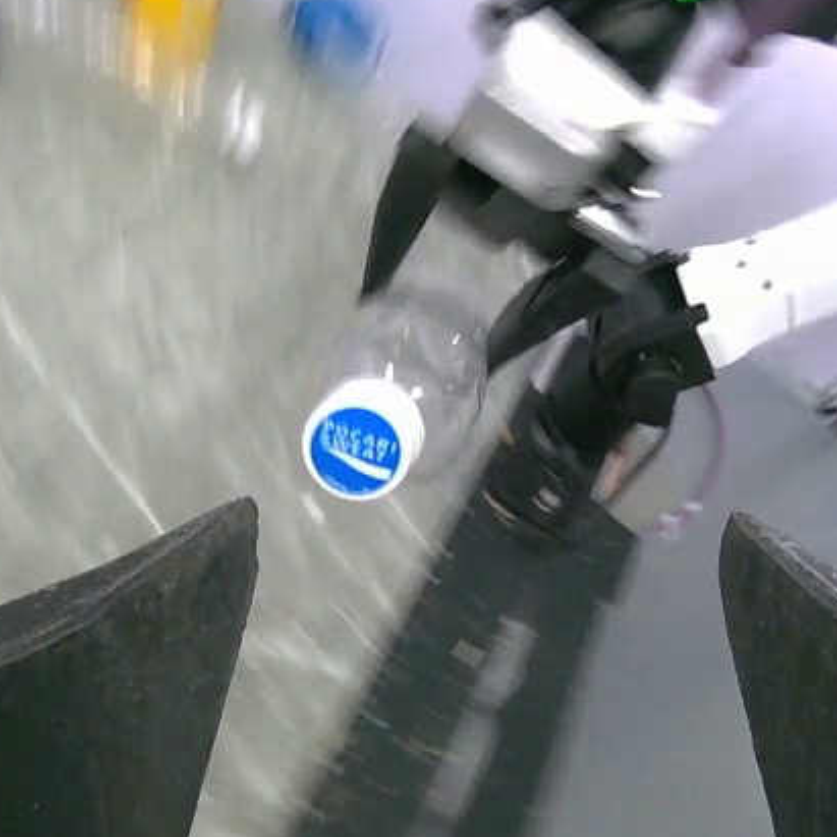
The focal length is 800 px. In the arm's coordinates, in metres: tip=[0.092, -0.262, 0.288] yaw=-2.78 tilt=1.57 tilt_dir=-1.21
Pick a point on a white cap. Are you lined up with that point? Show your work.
White cap: at (363, 436)
Going straight down, the gripper lands at: (163, 825)
Gap right in the image ≈ -0.012 m (measured in the arm's xy plane; from this camera angle, the point appears right of the landing spot)
Gap up in the image ≈ 0.048 m
Image right, in the arm's axes = (cos(yaw), sin(yaw)) = (cos(-2.78), sin(-2.78)) = (-0.935, -0.354)
Image up, in the arm's axes = (-sin(yaw), cos(yaw)) = (0.354, -0.935)
Move = gap right * image right + gap up * image up = -0.012 * (-0.935, -0.354) + 0.048 * (0.354, -0.935) = (0.028, -0.041) m
Target = tip + move = (0.092, -0.262) + (0.028, -0.041) = (0.120, -0.303) m
Length of the move = sqrt(0.028^2 + (-0.041)^2) = 0.050 m
Lined up (within 0.02 m)? 0.050 >= 0.02, so no
